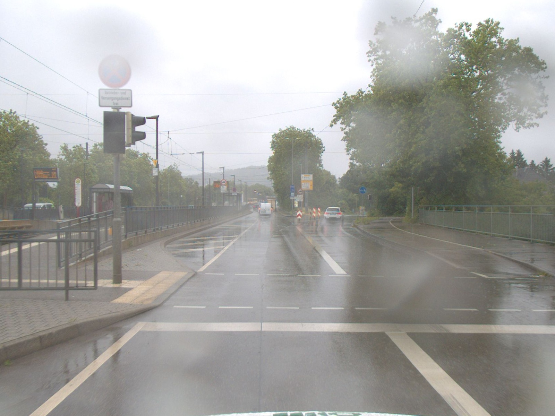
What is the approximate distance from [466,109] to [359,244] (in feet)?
47.0

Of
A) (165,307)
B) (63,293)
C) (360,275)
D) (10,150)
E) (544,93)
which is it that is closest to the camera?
(165,307)

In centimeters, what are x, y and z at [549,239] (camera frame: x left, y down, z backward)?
(-930, 102, -1897)

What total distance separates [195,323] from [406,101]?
33.2m

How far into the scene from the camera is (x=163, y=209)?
24449mm

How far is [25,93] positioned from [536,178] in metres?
32.1

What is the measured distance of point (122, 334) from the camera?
267 inches

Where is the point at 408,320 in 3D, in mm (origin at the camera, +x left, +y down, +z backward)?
(-1773, 1456, -7582)

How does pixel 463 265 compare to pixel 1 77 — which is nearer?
pixel 1 77

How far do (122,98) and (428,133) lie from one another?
89.4 feet

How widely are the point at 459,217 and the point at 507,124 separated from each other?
8669mm

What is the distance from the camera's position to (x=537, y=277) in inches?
500

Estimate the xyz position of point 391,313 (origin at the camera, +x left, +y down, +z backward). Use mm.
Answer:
(-1646, 1454, -8091)

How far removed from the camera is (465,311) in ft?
27.2

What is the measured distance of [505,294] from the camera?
390 inches

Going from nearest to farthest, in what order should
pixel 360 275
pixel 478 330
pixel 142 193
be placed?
pixel 478 330 → pixel 142 193 → pixel 360 275

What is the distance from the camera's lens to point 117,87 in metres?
10.4

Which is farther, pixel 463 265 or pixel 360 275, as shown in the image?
pixel 360 275

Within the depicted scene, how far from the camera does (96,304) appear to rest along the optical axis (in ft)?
26.7

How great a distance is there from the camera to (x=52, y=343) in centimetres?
605

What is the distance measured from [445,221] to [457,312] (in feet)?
83.7

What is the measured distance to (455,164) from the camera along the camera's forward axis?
36.7m

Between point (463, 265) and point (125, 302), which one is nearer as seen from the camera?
point (125, 302)
